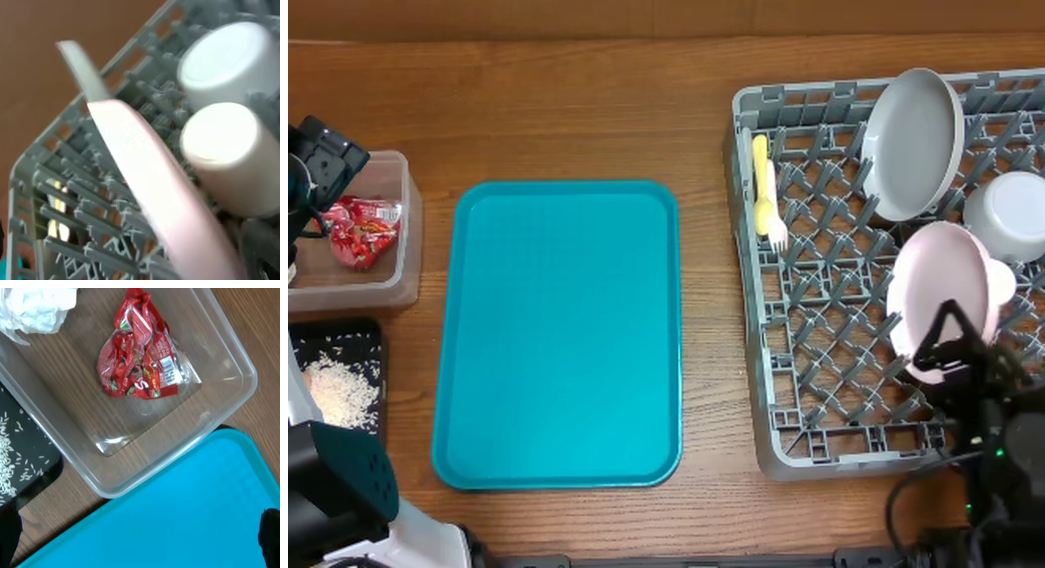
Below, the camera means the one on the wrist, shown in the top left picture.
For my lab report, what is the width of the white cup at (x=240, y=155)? I'd estimate 62 mm.
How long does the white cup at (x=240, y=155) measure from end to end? It's about 102 mm long.
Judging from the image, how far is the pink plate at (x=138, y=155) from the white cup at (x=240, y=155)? I get 66 mm.
